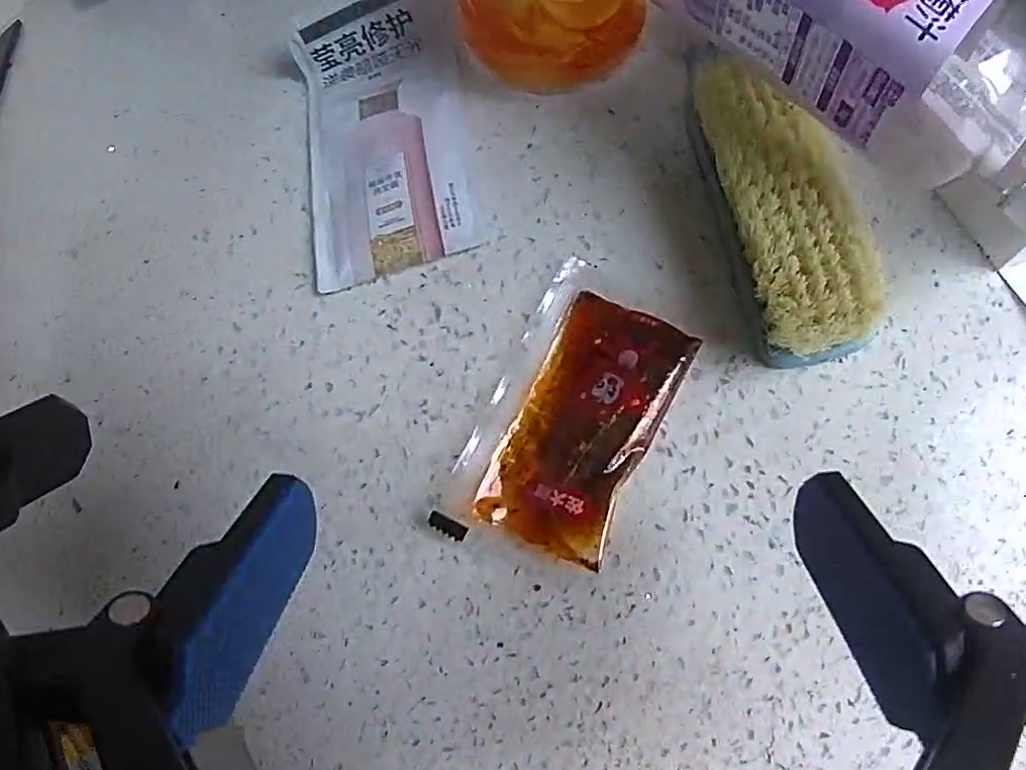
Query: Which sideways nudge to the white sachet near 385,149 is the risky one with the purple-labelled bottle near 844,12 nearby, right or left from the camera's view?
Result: right
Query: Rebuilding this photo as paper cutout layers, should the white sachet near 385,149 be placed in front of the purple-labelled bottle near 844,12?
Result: no
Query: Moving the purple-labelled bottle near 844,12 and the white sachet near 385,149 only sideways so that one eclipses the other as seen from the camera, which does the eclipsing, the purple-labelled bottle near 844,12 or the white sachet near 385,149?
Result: the purple-labelled bottle
